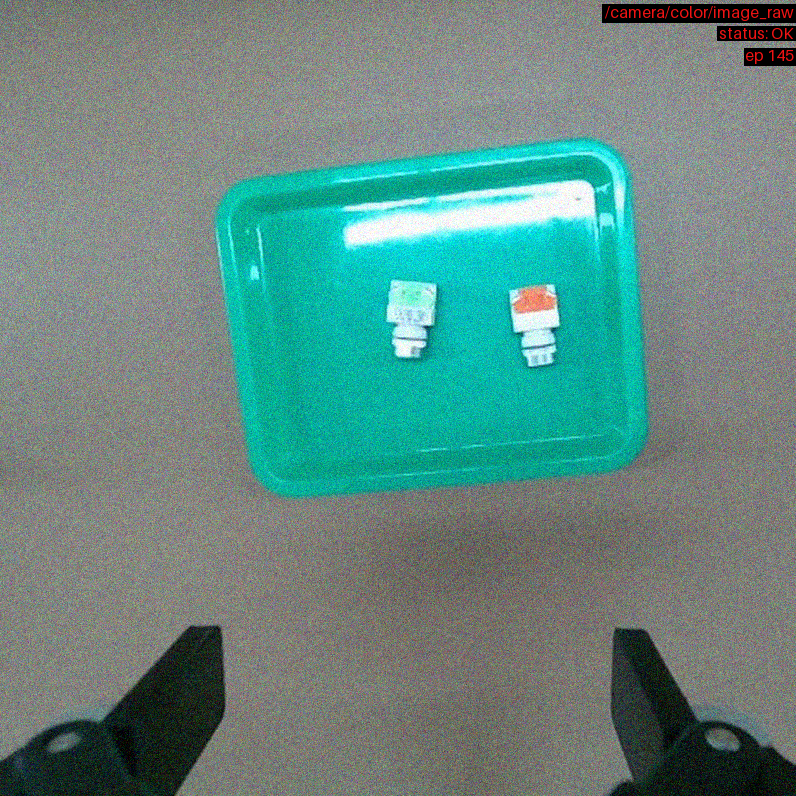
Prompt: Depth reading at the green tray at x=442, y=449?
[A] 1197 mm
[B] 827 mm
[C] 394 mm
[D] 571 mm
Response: D

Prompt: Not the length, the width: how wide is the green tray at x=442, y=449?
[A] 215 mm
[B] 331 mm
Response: B

